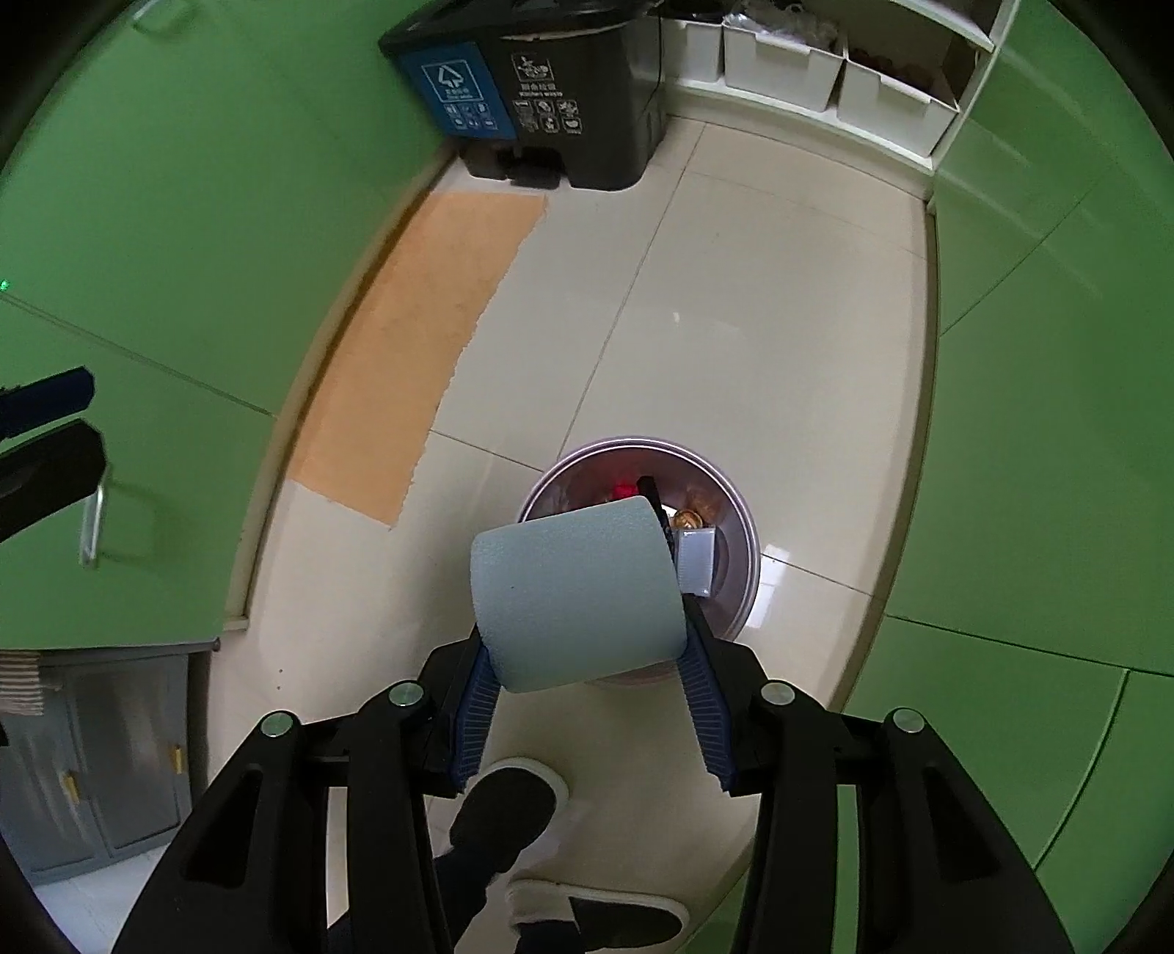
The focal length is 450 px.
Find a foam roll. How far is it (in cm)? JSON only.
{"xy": [577, 597], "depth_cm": 9.8}
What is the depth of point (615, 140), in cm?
53.3
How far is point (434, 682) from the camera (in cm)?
8.4
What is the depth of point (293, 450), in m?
0.672
